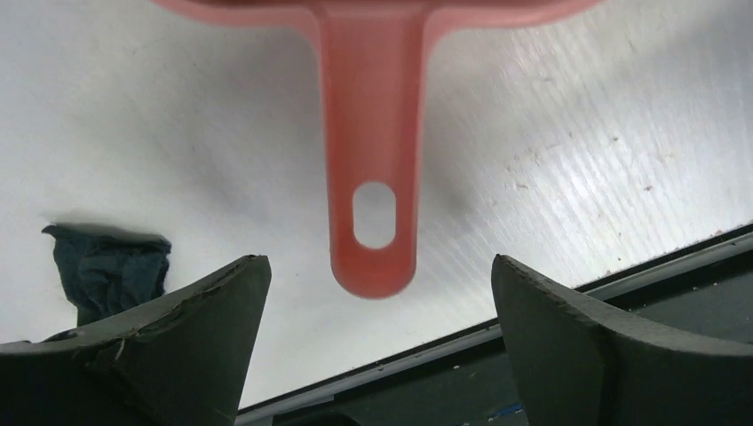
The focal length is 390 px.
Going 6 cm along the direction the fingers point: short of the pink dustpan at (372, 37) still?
nope
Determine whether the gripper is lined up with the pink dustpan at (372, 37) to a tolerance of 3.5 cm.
nope
